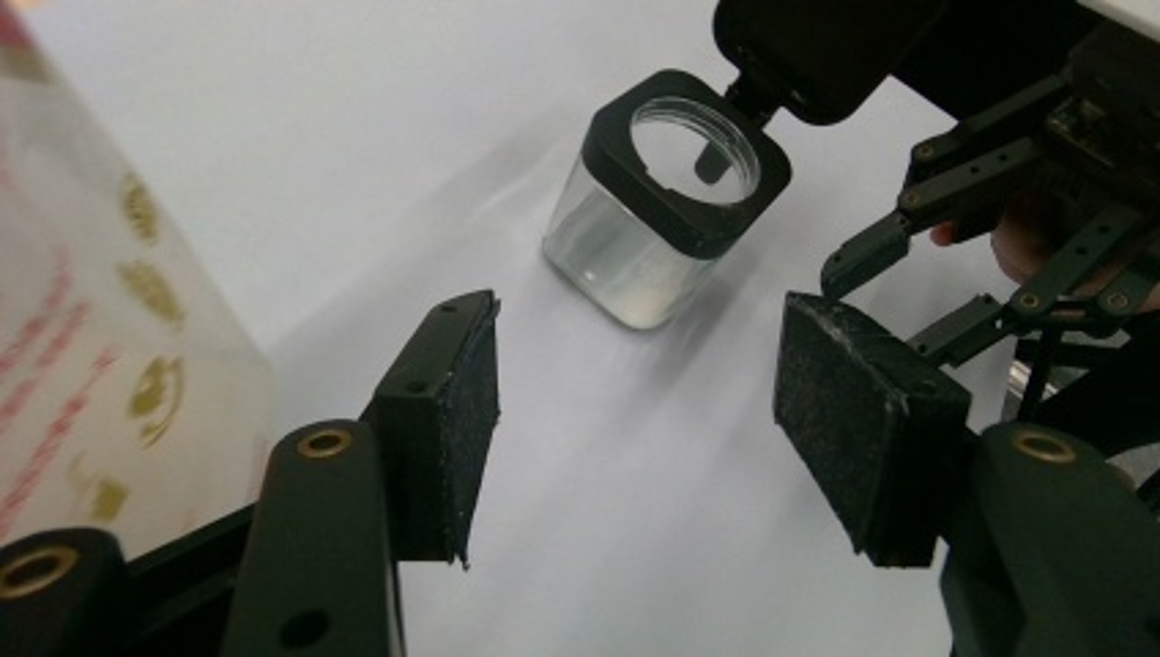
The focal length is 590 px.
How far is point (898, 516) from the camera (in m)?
0.074
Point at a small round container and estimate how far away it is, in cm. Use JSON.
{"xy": [655, 212], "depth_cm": 22.1}
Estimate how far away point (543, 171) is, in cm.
31.4
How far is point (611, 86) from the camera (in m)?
0.360
